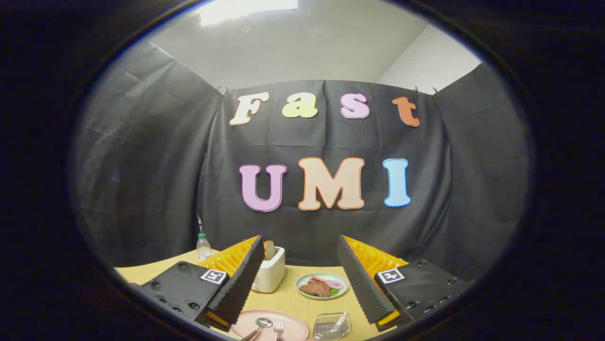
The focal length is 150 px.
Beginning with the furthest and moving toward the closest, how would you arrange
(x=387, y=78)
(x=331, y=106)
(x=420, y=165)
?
(x=387, y=78)
(x=331, y=106)
(x=420, y=165)

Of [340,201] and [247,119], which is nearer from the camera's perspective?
[340,201]

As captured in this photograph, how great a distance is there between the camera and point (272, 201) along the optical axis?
2.616ft

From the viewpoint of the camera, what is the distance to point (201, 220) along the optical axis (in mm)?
823

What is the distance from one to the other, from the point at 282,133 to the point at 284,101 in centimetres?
28.6

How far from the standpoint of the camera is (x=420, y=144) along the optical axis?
73.2 cm

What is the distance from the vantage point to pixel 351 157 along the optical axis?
78.0 centimetres

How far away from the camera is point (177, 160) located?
0.723 meters

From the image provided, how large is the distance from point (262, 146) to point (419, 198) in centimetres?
96.7

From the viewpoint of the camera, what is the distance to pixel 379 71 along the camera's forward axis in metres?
1.260

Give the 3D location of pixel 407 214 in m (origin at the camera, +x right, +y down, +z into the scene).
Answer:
(0.555, 0.238, 0.685)

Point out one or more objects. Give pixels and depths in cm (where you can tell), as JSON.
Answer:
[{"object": "metal spoon", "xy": [259, 324]}, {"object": "wire cutlery holder", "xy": [332, 325]}, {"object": "pink plate", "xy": [293, 326]}, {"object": "white toaster", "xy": [272, 273], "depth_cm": 39.8}, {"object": "small plastic bottle", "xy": [203, 246], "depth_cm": 43.3}]

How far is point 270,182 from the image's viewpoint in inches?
32.26

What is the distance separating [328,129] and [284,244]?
760 millimetres

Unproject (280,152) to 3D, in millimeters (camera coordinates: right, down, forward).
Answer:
(-140, -150, 836)

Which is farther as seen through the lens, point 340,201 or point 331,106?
point 331,106

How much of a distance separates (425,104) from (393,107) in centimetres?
29.8

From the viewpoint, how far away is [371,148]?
2.535 feet
